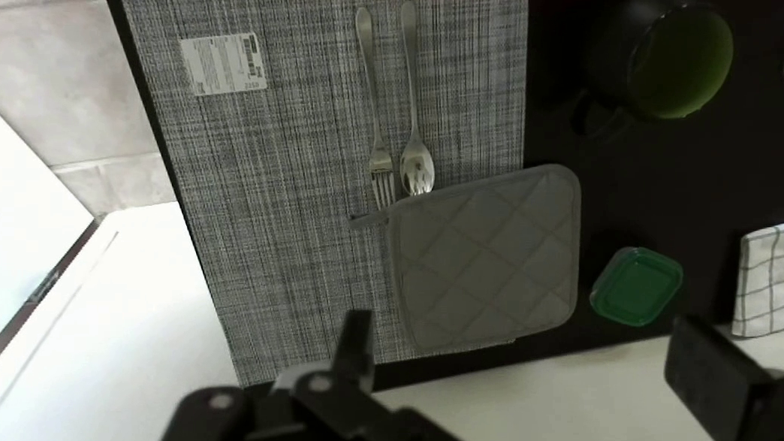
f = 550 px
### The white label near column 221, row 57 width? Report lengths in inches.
About 2.4 in

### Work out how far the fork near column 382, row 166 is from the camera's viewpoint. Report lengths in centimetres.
About 52.5 cm

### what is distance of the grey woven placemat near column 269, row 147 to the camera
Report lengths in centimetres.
About 50.3 cm

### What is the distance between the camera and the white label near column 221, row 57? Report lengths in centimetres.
About 45.9 cm

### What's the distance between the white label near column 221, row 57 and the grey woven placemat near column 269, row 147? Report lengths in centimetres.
About 8.3 cm

